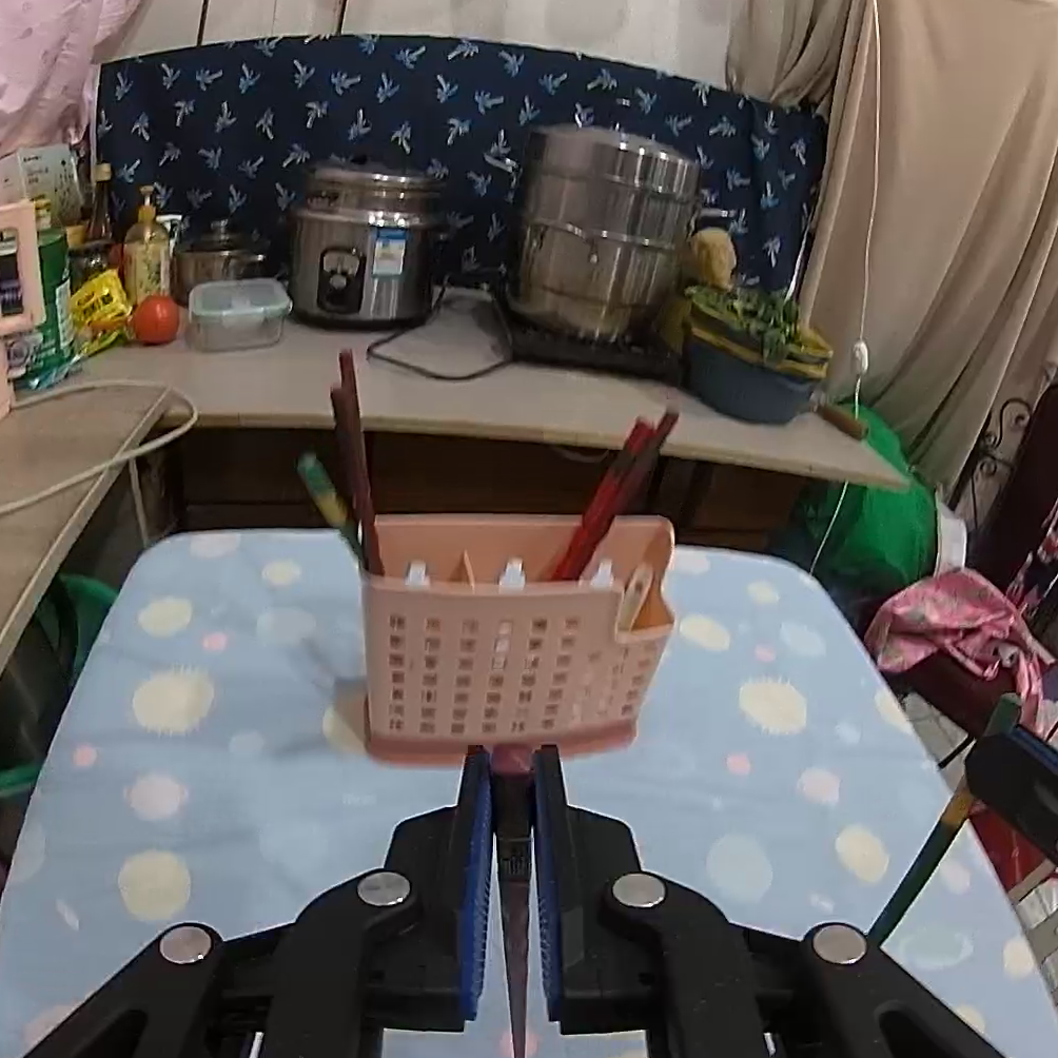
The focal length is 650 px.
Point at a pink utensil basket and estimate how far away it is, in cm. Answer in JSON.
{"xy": [466, 659], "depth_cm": 35.3}
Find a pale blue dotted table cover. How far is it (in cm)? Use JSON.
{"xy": [214, 787], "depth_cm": 36.0}
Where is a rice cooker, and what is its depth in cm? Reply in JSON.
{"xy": [366, 227], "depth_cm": 81.8}
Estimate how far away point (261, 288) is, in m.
0.865
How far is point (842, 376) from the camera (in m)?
1.138
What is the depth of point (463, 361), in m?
0.889
